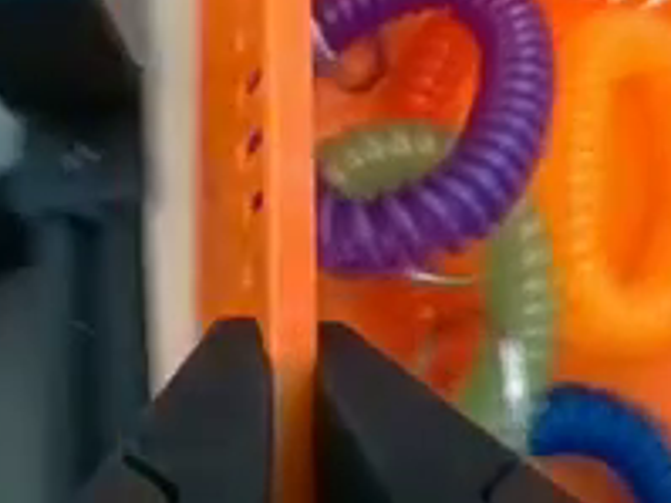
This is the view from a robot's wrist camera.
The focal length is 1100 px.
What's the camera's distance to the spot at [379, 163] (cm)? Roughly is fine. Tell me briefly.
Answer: The spot at [379, 163] sits 17 cm from the camera.
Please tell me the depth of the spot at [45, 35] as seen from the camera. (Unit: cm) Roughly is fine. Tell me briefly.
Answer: The spot at [45, 35] appears at a camera distance of 17 cm.
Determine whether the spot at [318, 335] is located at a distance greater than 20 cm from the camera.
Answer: no
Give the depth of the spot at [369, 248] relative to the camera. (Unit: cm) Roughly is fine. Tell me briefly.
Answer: Seen from the camera, the spot at [369, 248] lies at a depth of 15 cm.
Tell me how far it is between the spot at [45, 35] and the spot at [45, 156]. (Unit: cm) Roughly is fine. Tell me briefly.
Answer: The 3D distance between the spot at [45, 35] and the spot at [45, 156] comes to 4 cm.
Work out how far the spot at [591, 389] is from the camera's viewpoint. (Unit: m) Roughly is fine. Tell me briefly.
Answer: The distance between the lens and the spot at [591, 389] is 0.18 m.
